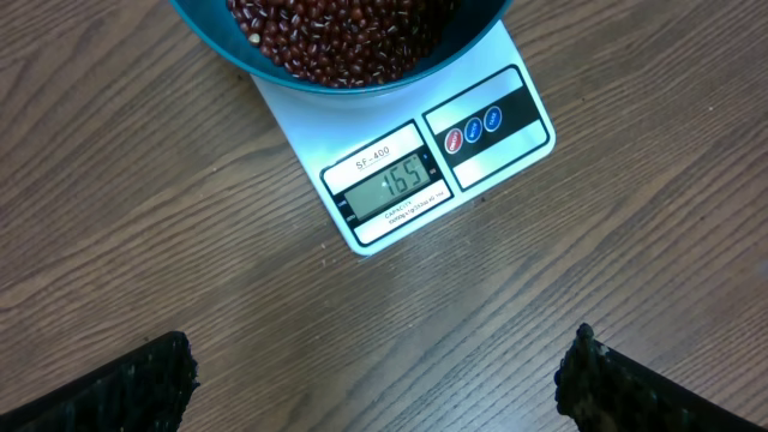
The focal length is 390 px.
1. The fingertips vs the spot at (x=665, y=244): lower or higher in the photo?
lower
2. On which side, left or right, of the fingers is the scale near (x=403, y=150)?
right
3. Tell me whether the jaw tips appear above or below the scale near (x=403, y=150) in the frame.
below
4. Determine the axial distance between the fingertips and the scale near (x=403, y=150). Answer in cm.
16.4cm
